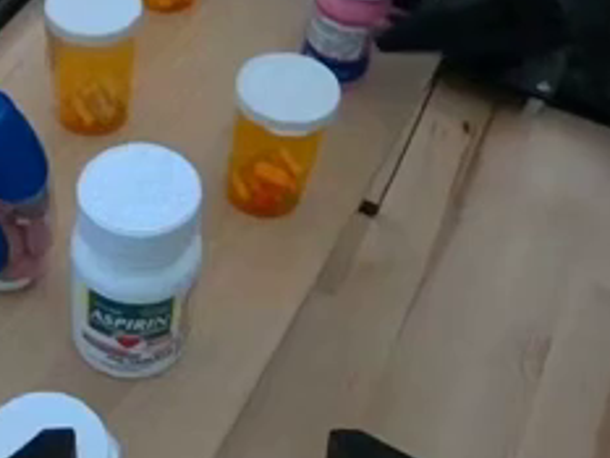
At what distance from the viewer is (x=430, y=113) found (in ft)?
2.377

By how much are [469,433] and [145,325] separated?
29.1 centimetres

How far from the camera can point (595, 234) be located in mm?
674

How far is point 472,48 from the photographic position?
1.452ft

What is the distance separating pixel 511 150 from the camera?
716 millimetres

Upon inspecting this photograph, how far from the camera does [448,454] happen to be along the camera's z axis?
1.730 ft

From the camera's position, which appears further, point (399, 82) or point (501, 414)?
point (501, 414)

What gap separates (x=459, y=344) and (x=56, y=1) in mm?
340

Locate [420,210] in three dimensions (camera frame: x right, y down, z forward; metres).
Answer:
(0.080, -0.012, 0.653)

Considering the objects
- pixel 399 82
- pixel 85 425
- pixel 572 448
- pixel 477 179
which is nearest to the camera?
pixel 85 425

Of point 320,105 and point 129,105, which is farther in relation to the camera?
point 129,105

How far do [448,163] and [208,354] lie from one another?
1.231ft

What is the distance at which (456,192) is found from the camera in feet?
2.208

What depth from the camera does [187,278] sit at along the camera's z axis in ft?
1.004

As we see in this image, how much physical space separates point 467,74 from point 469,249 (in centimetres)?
18.4

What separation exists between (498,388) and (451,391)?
0.102ft

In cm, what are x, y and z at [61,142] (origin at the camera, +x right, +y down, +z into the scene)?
(-12.3, -4.4, 42.2)

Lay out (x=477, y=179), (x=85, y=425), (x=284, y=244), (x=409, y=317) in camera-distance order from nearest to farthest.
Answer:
(x=85, y=425)
(x=284, y=244)
(x=409, y=317)
(x=477, y=179)

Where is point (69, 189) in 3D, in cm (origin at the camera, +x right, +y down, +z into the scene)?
(-11.4, -2.0, 40.4)

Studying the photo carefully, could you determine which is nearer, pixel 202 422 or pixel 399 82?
pixel 202 422

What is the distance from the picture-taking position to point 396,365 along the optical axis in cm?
56.0

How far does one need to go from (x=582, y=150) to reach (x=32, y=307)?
50.7 centimetres

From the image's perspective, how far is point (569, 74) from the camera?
2.442 ft
